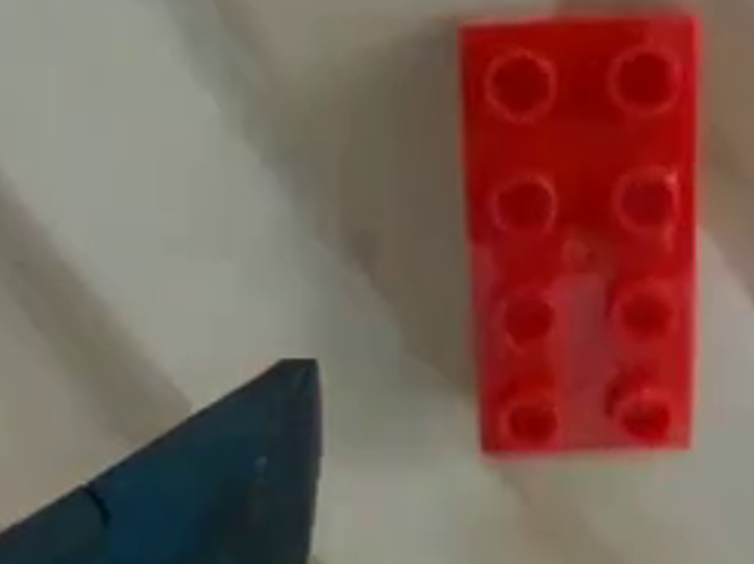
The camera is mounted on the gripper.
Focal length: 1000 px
What gripper opening do I need for the red block seen at column 574, row 84? Answer: I'd estimate 3.1 centimeters.
If you measured the red block seen at column 574, row 84 with a tape, what would you get along its longest side? Answer: 6.3 centimeters or so.
Camera-to-red block seen at column 574, row 84 range? Answer: Its depth is about 13.4 centimeters.
